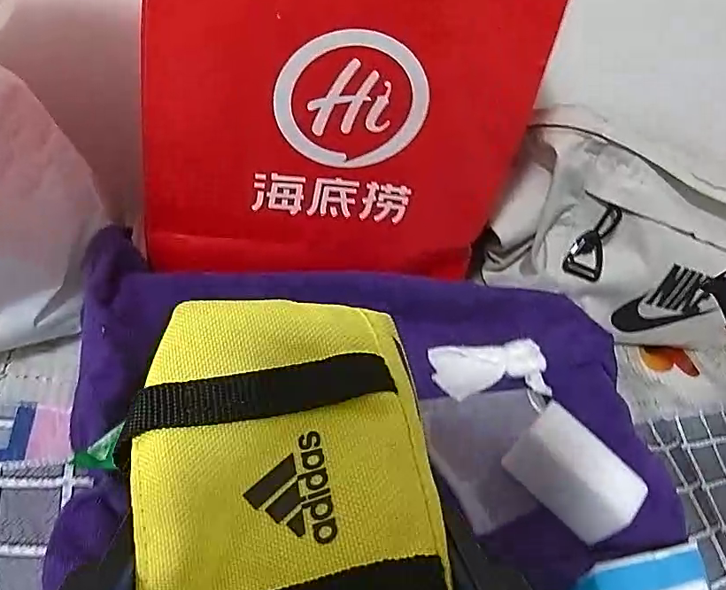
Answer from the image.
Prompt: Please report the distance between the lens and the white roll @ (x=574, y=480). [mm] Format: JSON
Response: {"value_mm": 273}

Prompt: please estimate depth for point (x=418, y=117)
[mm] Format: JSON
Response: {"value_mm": 300}

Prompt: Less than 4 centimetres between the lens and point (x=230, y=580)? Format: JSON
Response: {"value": false}

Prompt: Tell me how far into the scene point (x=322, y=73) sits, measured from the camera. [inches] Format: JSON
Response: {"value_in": 10.7}

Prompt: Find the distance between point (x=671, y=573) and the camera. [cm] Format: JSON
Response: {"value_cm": 22.6}

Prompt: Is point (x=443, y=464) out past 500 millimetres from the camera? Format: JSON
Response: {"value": false}

